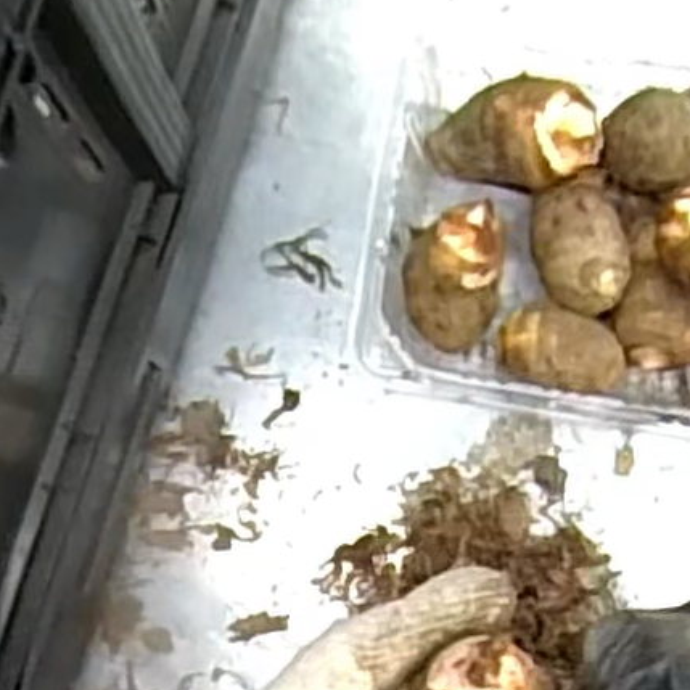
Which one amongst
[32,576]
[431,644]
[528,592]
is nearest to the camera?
[431,644]

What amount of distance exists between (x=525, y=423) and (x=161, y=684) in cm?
16.5

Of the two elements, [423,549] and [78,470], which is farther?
[423,549]

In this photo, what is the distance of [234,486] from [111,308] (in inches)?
3.60

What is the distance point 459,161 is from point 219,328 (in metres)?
0.107

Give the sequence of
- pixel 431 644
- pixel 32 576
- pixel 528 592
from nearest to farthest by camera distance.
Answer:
pixel 431 644
pixel 32 576
pixel 528 592

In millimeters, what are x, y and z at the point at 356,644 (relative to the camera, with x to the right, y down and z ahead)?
(3, 73, 284)

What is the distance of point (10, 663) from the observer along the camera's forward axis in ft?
1.188

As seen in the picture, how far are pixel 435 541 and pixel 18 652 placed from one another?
0.489 feet

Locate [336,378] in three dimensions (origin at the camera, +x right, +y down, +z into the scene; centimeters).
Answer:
(-0.3, 1.3, 44.1)

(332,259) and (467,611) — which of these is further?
(332,259)

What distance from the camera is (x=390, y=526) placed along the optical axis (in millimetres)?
433

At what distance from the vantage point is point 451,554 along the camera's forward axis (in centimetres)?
42.3

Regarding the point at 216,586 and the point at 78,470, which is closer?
the point at 78,470

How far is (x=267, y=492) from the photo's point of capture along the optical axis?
0.438 metres

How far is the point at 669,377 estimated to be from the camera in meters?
0.438

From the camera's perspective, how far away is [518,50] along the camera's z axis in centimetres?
45.7

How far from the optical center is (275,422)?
44.1 cm

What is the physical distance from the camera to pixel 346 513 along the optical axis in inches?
17.12

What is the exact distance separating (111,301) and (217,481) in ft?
0.297

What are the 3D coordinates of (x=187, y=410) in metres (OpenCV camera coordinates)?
(-0.058, 0.025, 0.440)

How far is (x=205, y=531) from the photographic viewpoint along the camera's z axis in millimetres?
435

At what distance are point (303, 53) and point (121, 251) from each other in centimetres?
12.7
